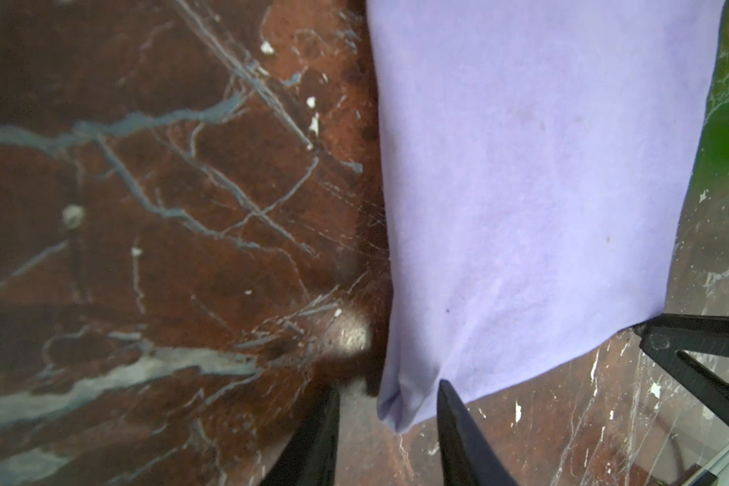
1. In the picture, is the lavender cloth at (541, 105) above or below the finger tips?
Above.
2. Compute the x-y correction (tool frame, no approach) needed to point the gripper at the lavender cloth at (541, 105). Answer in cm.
Right 5.7 cm and up 8.5 cm.
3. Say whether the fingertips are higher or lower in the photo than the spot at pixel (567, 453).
Higher.
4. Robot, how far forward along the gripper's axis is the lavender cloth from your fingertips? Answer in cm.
4.7 cm.
